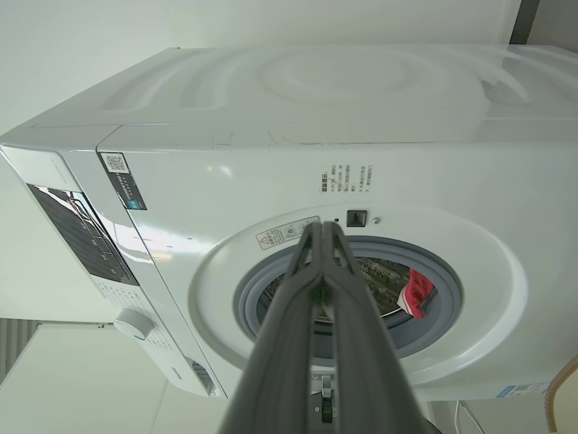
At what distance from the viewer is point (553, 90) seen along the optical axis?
0.348 metres

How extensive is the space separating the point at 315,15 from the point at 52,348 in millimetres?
1773

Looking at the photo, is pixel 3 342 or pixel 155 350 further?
pixel 3 342

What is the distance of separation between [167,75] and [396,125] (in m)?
0.369

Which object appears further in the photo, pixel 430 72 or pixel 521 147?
pixel 430 72

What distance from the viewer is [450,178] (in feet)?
0.860

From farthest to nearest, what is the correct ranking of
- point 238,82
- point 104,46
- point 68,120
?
point 104,46 > point 238,82 > point 68,120

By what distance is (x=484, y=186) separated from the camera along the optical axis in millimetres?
265

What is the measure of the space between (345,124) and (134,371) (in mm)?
1468

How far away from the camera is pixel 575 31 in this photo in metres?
0.518

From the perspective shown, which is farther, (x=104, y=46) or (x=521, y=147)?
(x=104, y=46)

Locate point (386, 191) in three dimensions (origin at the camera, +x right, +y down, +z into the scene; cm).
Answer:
(9.4, -2.4, 27.7)

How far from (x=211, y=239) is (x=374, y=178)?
0.618 feet

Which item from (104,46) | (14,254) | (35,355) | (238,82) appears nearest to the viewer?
(238,82)

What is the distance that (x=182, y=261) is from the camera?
36.7cm

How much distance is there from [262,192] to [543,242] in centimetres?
32.0

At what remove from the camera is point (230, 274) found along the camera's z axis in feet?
1.321

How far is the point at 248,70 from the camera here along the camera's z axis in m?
0.484

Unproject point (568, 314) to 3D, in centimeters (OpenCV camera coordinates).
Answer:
(41.3, 14.6, 38.9)

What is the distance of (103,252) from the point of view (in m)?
0.379

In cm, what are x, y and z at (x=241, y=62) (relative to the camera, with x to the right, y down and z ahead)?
(-8.4, -27.2, 52.8)

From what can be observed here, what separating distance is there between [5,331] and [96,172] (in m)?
1.775

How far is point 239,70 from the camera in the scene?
1.591 ft
